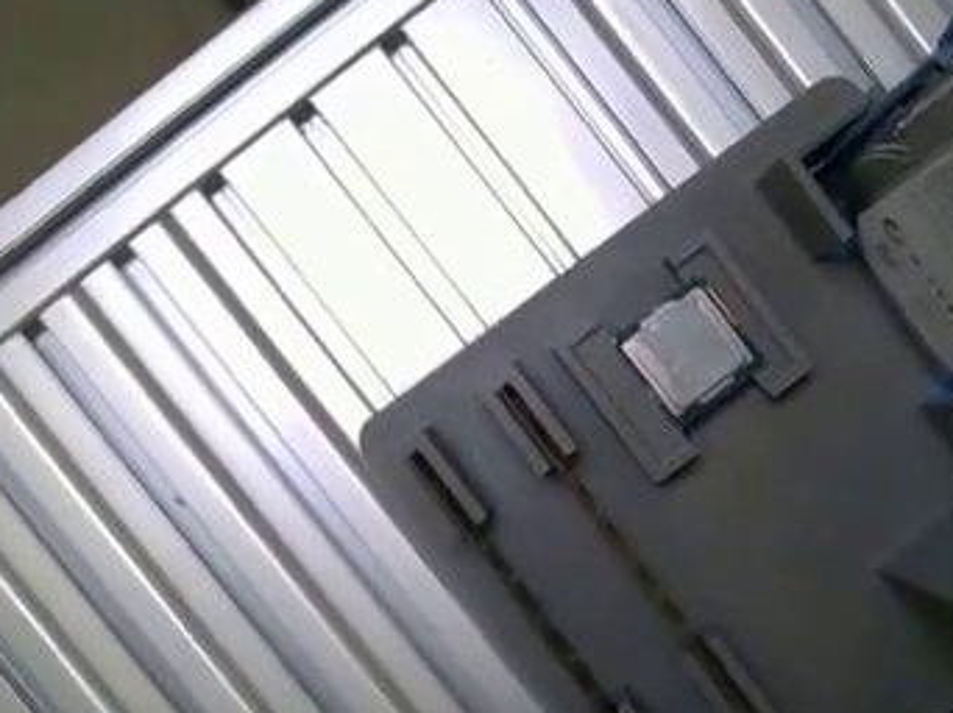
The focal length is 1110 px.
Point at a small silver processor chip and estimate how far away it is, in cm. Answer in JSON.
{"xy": [689, 352], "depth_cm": 35.6}
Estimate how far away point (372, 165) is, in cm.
37.3
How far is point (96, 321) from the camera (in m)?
0.375
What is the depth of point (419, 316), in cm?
37.5
